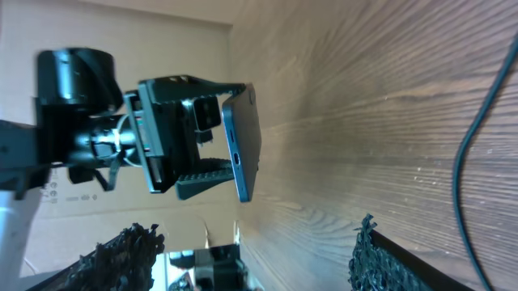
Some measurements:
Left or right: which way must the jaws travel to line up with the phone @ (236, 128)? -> Left, as far as I can tell.
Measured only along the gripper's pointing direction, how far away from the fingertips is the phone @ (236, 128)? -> 9.0 cm or so.
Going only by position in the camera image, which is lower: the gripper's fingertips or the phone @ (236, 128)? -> The gripper's fingertips are lower in the camera image.
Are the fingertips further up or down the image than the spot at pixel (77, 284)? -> The fingertips are further up in the image.
